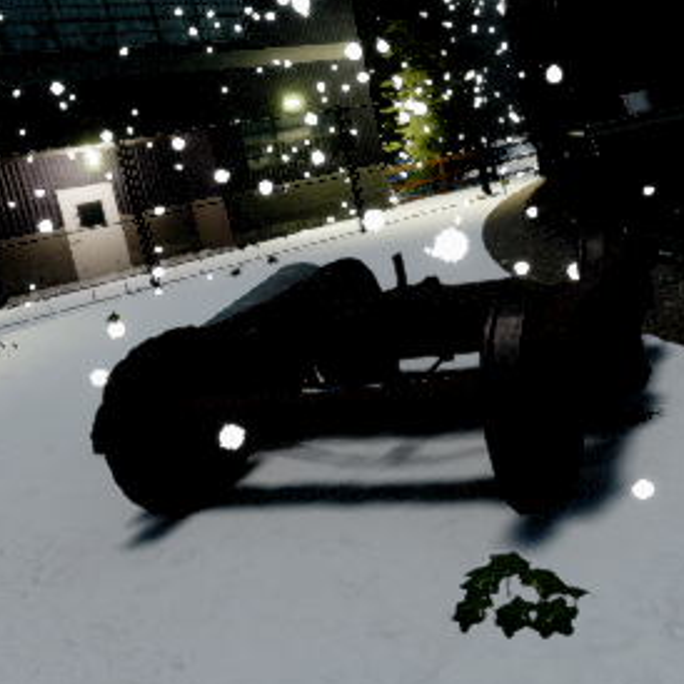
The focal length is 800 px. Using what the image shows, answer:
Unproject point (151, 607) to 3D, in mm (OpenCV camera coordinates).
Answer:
(-772, 1101, 3691)

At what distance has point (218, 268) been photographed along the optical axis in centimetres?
1756

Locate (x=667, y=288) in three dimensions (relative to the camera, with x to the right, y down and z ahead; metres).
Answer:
(2.84, -0.47, 6.59)

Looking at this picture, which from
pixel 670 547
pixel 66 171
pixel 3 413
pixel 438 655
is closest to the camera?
pixel 438 655

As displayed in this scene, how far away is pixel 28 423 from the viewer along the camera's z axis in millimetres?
7749

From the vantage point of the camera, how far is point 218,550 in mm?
4070

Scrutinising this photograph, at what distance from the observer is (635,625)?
2.65m

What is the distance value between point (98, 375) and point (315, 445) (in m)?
3.78

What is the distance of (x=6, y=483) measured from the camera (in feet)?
20.0

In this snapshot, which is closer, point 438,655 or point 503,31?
point 438,655

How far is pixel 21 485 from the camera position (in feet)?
19.5

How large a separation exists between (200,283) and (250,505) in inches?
479

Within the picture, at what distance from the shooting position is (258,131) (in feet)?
77.8

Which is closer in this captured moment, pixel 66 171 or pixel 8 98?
pixel 8 98

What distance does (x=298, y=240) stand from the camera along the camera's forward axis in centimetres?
2156

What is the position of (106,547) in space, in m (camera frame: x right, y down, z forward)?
(-1.17, 1.03, 4.48)

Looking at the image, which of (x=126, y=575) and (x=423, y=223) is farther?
(x=423, y=223)

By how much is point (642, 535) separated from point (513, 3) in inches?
528

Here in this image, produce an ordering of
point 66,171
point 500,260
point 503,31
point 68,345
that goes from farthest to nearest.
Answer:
1. point 503,31
2. point 66,171
3. point 68,345
4. point 500,260

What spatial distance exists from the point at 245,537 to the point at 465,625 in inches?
61.4

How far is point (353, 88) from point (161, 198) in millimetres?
6938

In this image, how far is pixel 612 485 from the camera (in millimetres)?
3625

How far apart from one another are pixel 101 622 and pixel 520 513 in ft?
5.91
